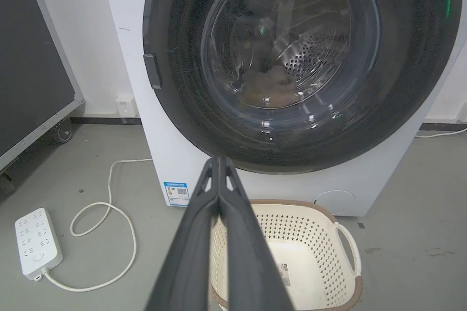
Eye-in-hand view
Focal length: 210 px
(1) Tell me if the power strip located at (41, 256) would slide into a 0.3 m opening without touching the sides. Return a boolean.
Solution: True
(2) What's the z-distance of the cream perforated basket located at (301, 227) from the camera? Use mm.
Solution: Approx. 568 mm.
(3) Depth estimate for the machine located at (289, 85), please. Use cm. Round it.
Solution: Approx. 45 cm.
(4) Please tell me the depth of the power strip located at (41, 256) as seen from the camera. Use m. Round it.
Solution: Approx. 0.58 m.
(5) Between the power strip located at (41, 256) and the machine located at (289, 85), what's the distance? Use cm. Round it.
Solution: Approx. 80 cm.
